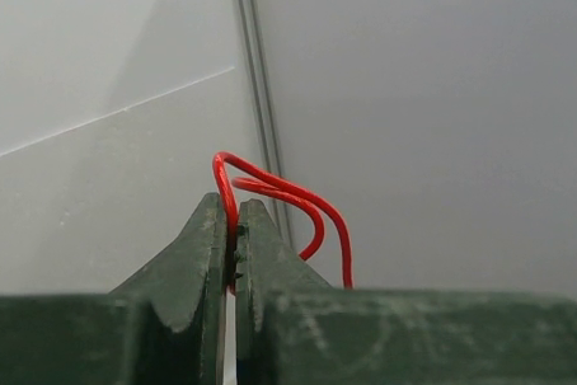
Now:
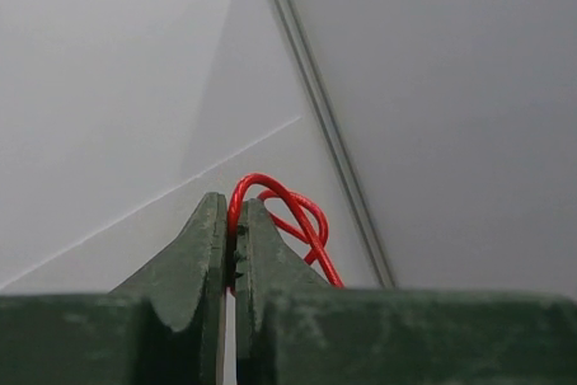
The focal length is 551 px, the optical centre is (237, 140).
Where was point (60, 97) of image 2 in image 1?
out of view
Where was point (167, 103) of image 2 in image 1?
[105, 31]
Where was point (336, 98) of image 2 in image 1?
[271, 56]
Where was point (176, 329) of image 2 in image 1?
on the gripper
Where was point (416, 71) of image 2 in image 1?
[351, 46]
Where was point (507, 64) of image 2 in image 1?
[435, 56]
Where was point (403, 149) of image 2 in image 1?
[325, 117]
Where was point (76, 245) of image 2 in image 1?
out of view
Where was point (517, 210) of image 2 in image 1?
[415, 190]
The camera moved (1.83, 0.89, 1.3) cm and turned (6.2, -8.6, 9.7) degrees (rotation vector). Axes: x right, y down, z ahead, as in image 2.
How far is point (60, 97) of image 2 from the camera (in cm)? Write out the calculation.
Match in image 1: out of view, so can't triangulate
Estimated depth: about 72.7 cm
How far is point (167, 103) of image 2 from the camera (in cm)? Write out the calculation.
Match in image 1: (105, 31)
Lens distortion: small
Corrected for the turn = (105, 31) rotated by (-6.2, 8.6, -9.7) degrees = (180, 110)
Disparity in x = 180 - 167 = 13 px
Pixels from centre = 180 - 237 = -57 px
Depth = (focal length * move right - pixels from centre * move ahead) / disparity = (551 * 1.83 - (-57) * 1.3) / 13 = (1008.33 - (-74.1)) / 13 = 1082.43 / 13 = 83.3 cm
